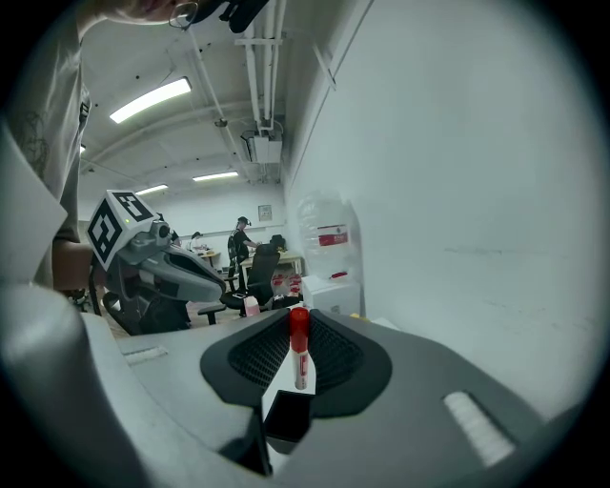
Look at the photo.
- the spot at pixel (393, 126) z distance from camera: 38 cm
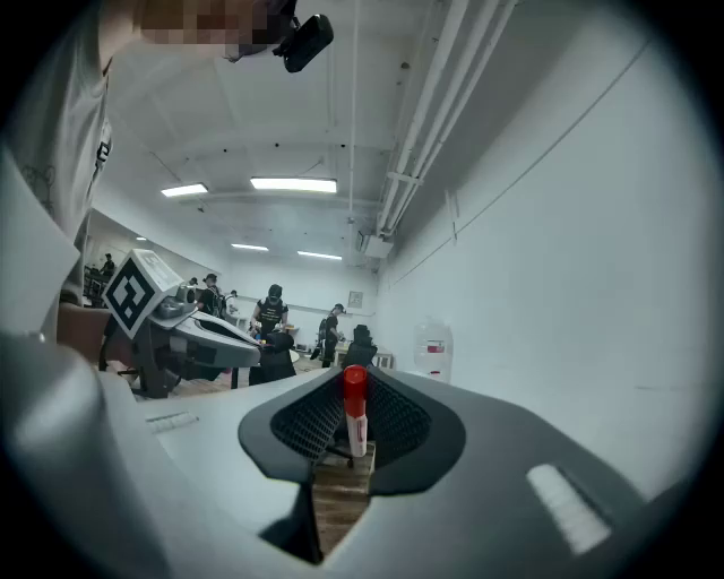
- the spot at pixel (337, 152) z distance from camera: 212 cm
